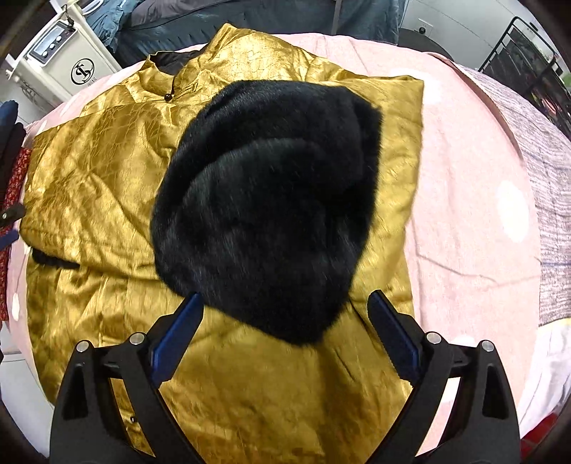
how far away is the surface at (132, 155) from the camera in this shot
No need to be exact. ~153 millimeters
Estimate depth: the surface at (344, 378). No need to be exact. ~134 millimeters
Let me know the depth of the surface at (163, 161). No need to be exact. ~156 millimeters
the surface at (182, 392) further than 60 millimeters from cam yes
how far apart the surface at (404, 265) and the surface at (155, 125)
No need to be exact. ~240 millimeters
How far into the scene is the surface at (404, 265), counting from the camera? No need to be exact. ~153 millimeters
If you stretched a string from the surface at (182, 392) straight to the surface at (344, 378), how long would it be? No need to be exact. ~137 millimeters
